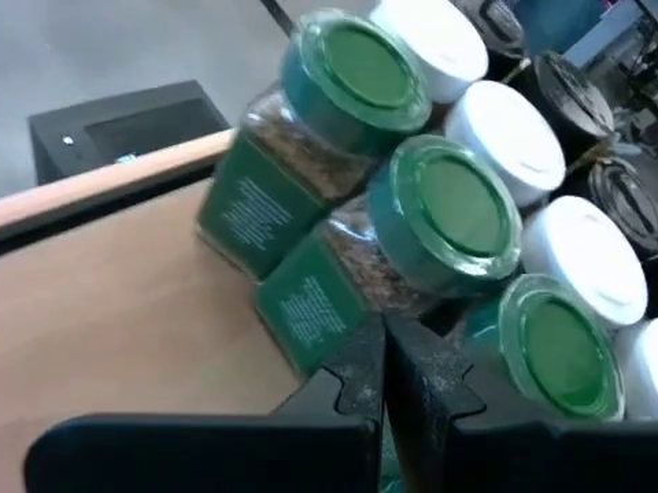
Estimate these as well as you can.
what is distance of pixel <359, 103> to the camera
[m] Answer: 0.122 m
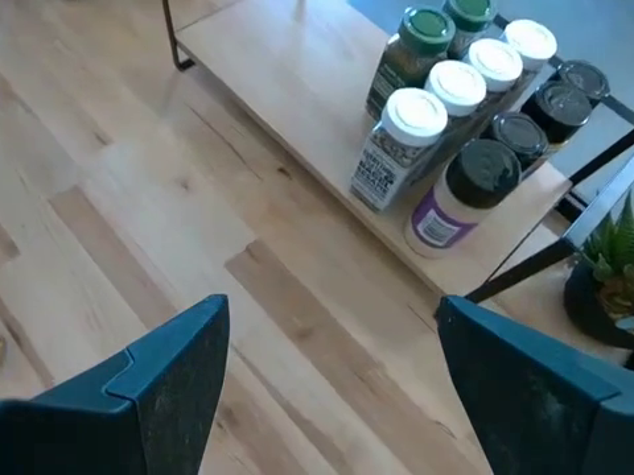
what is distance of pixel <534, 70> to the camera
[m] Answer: 0.366 m
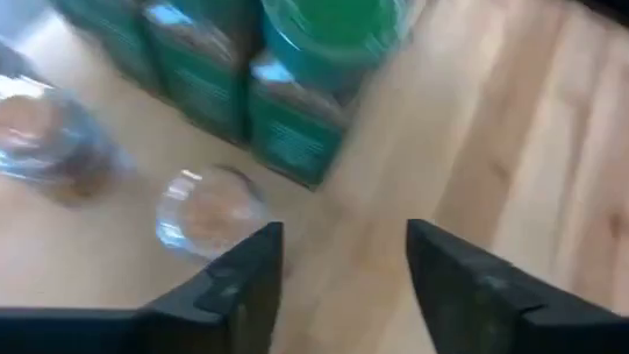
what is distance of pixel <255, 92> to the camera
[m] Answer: 0.135 m
